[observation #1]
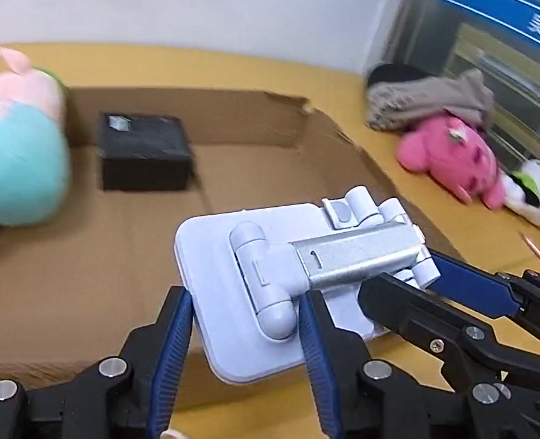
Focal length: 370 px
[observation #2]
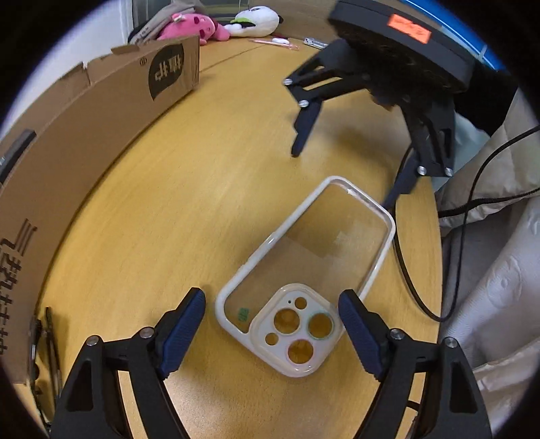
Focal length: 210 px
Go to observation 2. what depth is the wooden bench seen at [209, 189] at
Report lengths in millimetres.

156

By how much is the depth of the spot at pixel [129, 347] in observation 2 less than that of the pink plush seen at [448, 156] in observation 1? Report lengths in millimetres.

505

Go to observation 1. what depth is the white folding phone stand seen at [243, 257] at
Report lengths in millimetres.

124

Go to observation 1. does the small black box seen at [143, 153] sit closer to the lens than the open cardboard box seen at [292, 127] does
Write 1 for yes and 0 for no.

1

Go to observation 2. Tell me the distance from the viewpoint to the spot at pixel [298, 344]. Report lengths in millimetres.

109

